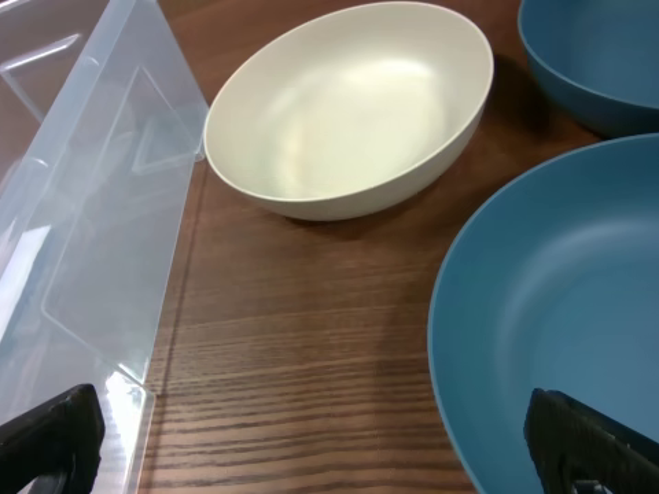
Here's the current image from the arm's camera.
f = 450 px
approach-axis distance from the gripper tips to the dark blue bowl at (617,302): 0.112 meters
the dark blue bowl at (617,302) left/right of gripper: Right
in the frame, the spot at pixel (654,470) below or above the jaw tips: Below
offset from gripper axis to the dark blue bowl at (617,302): Right: 0.140 meters / down: 0.042 meters
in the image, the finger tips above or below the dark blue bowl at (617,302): Below
